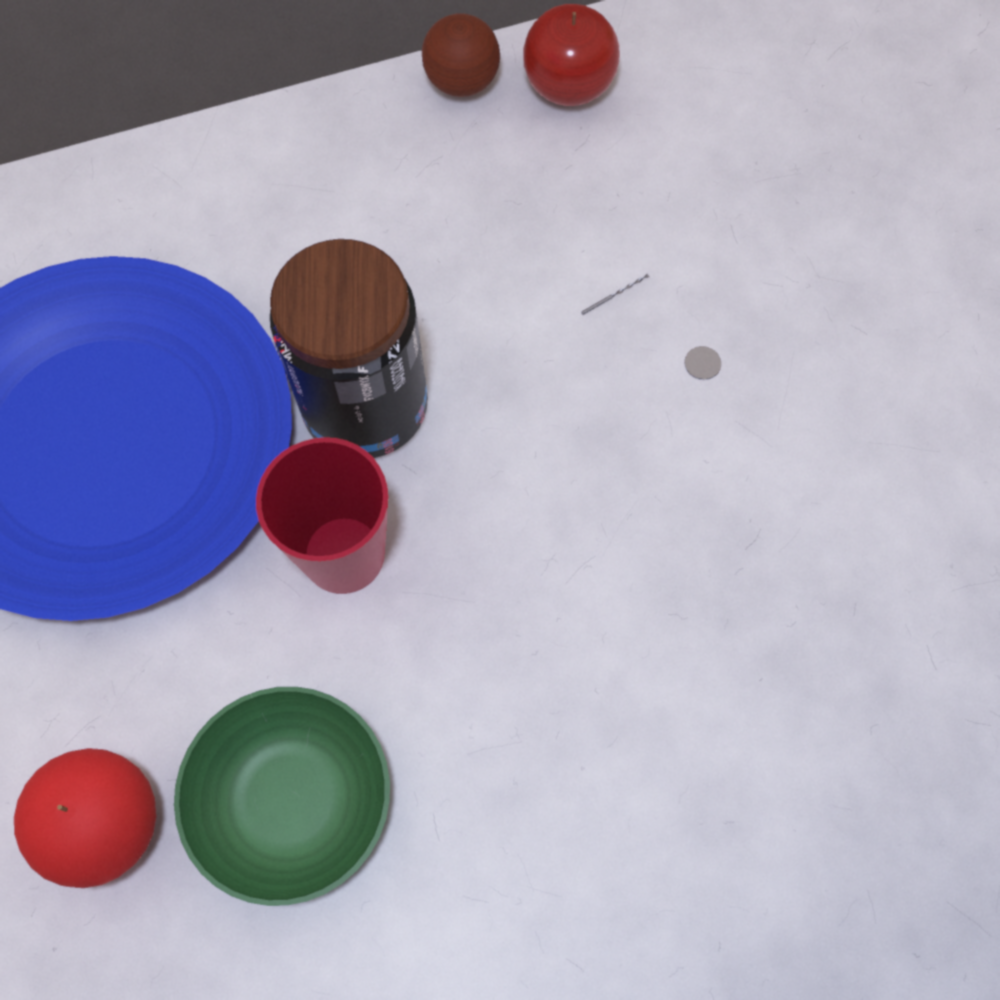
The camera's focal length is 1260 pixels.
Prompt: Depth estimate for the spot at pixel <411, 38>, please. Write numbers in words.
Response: One hundred forty centimetres.

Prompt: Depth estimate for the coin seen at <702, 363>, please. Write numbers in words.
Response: Eighty-five centimetres.

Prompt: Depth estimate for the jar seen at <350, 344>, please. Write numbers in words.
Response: Seventy centimetres.

